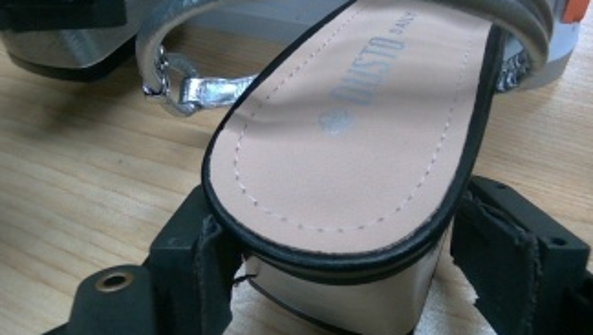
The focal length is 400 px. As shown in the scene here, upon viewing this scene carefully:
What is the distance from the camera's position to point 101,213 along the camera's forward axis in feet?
0.468

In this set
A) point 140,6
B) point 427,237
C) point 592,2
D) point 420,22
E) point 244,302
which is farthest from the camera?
point 592,2

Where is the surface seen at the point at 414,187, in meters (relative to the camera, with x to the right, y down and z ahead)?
(0.019, 0.003, 0.065)

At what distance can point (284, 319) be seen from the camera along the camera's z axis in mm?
111

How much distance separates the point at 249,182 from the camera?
0.236ft

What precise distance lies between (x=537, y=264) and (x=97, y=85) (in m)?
0.187

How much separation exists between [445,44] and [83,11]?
0.106 meters

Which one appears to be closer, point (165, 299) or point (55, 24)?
point (165, 299)

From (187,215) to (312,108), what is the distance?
0.104 feet

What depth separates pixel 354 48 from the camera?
10.3 cm

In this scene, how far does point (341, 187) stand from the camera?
0.067 m

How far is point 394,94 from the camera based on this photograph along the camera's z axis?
3.11 inches

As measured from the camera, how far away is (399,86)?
0.080 m

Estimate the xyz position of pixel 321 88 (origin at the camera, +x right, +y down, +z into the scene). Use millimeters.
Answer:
(5, -16, 84)

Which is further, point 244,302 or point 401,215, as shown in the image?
point 244,302

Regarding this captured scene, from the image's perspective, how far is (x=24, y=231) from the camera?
0.142 meters

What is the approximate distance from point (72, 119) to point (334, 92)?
138 mm

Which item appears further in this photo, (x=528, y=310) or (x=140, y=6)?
(x=140, y=6)

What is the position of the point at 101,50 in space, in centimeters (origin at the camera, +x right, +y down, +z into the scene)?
(-6.9, -4.1, 14.5)

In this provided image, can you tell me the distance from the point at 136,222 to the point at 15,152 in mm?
71

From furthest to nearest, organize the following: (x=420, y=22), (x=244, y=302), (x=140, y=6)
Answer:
(x=140, y=6) → (x=244, y=302) → (x=420, y=22)

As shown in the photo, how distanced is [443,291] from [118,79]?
164 mm

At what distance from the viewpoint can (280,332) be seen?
0.109 m
